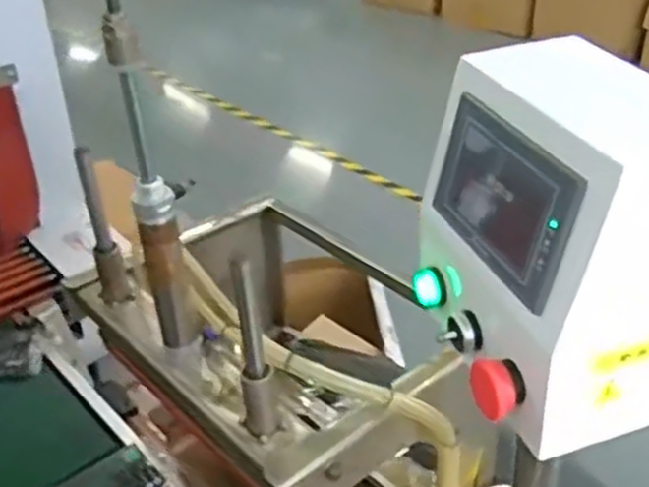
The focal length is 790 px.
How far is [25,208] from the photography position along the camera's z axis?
1.35m

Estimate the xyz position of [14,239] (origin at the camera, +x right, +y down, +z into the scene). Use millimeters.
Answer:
(-528, -7, 1370)

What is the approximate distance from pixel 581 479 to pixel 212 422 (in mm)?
772

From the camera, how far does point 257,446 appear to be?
2.174ft

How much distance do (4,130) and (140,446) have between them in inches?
23.87

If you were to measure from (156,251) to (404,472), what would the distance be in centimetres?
39.6

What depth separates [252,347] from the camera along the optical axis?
630 millimetres

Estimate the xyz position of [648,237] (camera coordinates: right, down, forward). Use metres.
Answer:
(0.177, -0.003, 0.427)

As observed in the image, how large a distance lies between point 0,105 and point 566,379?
1033 millimetres

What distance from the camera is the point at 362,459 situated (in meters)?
0.68

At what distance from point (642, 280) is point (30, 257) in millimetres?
1010

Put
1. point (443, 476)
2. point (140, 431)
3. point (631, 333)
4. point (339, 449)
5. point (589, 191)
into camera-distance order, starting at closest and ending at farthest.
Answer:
point (589, 191) < point (631, 333) < point (339, 449) < point (443, 476) < point (140, 431)

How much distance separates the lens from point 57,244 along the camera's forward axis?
1.24m

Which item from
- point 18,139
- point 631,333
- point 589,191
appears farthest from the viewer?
point 18,139

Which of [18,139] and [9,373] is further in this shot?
[18,139]

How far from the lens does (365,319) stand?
76.40 inches

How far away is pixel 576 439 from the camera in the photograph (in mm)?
480

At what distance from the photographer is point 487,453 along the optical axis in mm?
837

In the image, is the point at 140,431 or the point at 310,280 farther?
the point at 310,280

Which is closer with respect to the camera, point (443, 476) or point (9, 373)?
point (443, 476)

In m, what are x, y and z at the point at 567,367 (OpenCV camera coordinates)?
(0.140, 0.071, 0.451)

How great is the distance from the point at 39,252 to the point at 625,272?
3.292ft

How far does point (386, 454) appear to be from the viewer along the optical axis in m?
0.69
